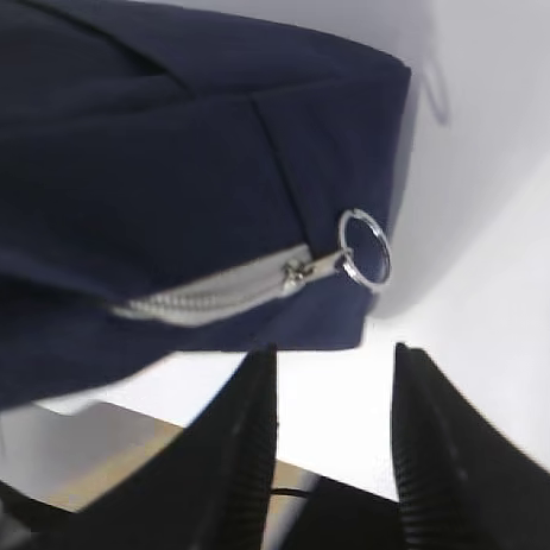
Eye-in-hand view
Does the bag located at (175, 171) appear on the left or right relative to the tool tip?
left
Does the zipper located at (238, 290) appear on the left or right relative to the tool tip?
left
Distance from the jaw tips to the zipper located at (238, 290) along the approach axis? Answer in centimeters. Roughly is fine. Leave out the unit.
4
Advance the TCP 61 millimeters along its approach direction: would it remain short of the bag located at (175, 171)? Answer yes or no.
no
